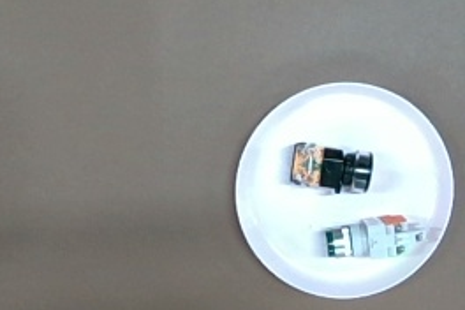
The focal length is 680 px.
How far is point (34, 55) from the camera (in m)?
0.588
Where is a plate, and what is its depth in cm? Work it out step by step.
Position in the image: (284, 215)
Endpoints: (267, 267), (422, 113)
Size in the image = sqrt((422 - 267)^2 + (267 - 113)^2) = 218 px
Actual size: about 18.7 cm
Distance = focal length * actual size / size in the image = 680 * 18.7 / 218 = 58.3 cm
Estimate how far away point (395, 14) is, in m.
0.572
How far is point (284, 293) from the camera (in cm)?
61.3
